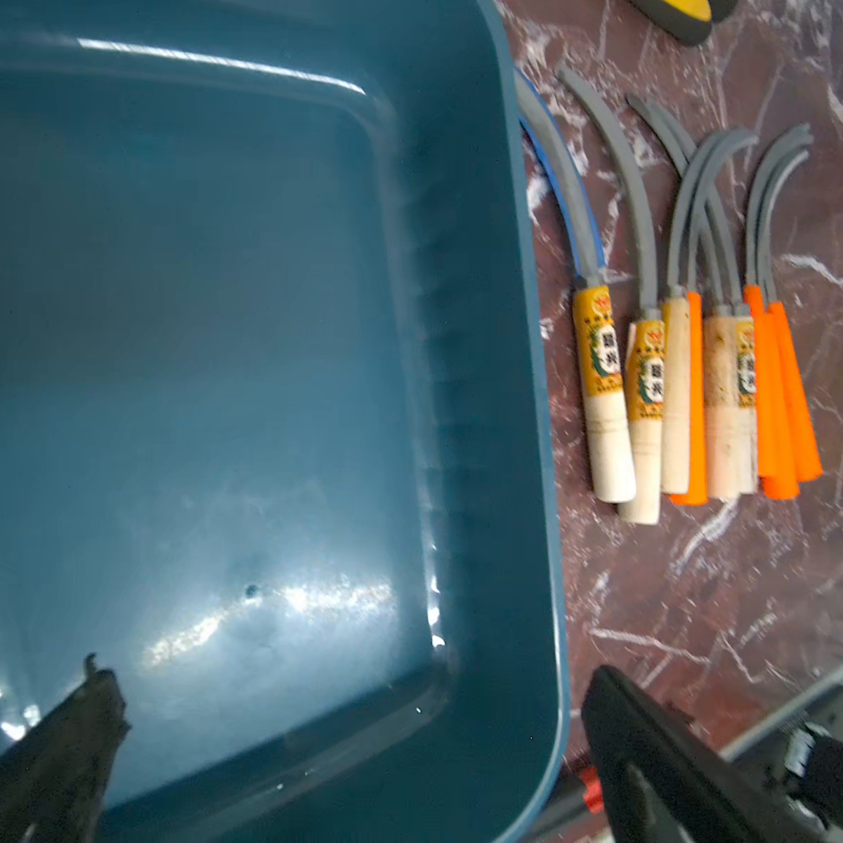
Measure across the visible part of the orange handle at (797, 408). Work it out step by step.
Physical size ≈ 14.3 cm
Endpoints: (780, 303), (810, 480)
Size in pixels = √((810 − 780)² + (480 − 303)²) = 180 px
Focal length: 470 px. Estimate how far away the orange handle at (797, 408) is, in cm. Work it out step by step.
Distance = focal length × physical size ÷ size in pixels = 470 × 14.3 ÷ 180 = 37.3 cm
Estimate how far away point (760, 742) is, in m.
0.409
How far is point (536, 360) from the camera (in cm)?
20.0
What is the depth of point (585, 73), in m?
0.310
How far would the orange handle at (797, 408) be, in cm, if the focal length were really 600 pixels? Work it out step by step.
Distance = focal length × physical size ÷ size in pixels = 600 × 14.3 ÷ 180 = 47.7 cm
